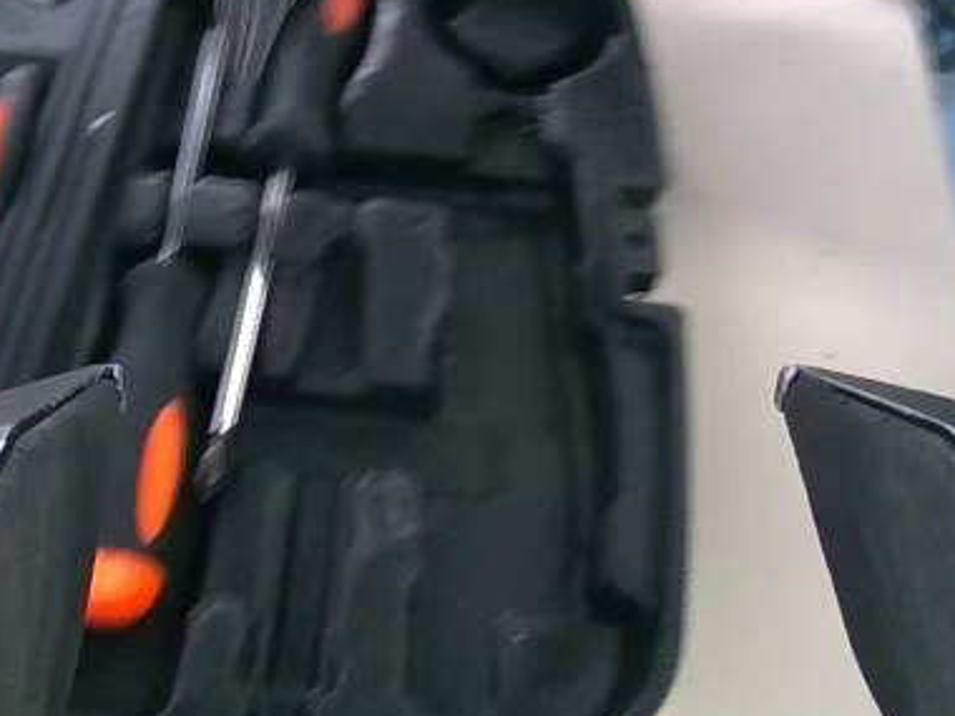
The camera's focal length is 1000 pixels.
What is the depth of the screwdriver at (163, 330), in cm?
22.2
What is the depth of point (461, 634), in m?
0.19
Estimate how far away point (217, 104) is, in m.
0.27
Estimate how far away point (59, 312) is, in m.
0.22
